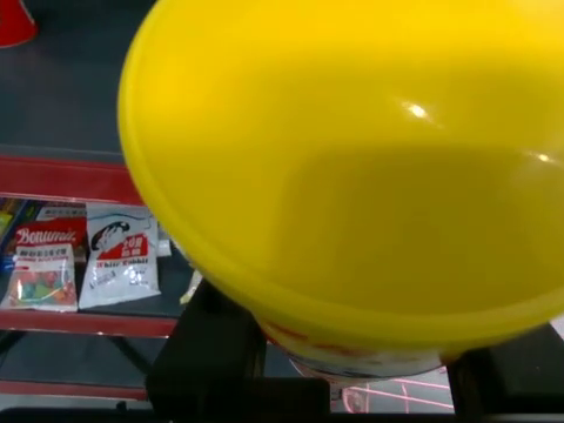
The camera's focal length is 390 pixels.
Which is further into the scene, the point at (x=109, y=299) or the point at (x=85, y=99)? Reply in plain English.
That's the point at (x=109, y=299).
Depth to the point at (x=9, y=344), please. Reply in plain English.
I'd say 105.4 cm.
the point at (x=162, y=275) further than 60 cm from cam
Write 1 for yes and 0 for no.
1
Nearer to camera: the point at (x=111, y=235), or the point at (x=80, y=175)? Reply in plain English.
The nearer one is the point at (x=80, y=175).
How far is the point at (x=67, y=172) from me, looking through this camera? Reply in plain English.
The point at (x=67, y=172) sits about 35.1 cm away.
